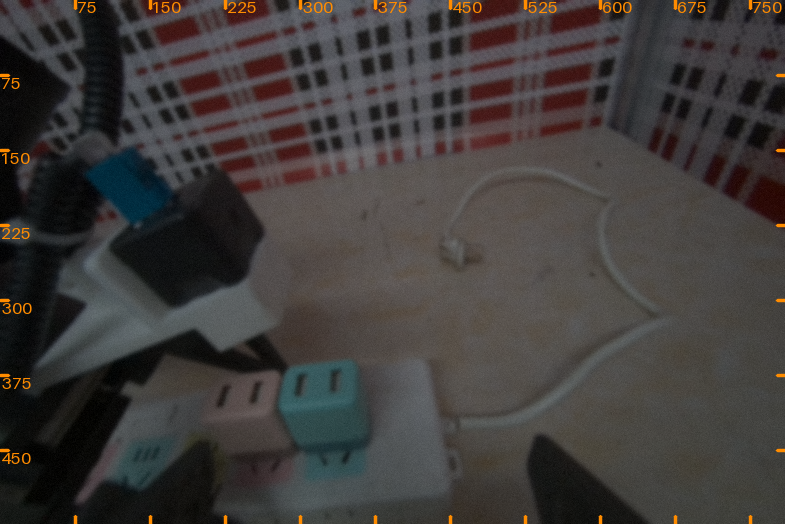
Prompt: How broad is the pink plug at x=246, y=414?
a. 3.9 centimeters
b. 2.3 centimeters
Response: a.

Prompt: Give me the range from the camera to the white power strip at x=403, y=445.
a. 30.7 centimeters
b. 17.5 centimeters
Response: b.

